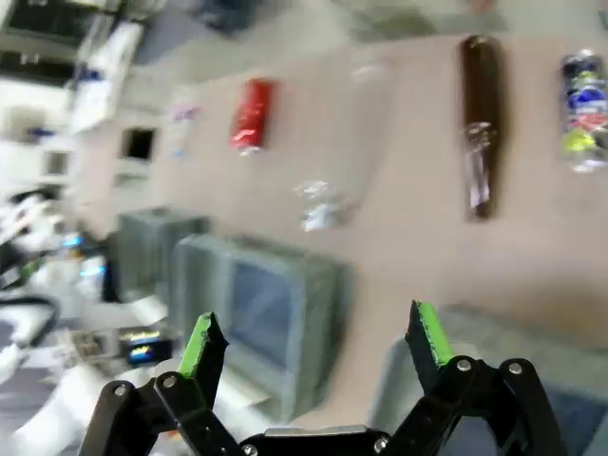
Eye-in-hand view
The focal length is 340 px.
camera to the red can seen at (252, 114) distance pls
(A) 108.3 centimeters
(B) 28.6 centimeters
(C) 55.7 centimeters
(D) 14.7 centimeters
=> (C)
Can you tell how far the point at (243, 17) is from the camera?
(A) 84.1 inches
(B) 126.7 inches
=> (A)
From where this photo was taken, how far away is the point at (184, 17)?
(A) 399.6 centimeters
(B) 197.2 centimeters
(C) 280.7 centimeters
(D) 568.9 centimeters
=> (C)
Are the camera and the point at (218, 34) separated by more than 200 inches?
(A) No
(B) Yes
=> (A)
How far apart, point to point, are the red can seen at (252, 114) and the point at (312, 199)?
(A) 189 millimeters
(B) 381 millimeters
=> (A)
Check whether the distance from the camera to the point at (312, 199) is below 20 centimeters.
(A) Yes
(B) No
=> (B)
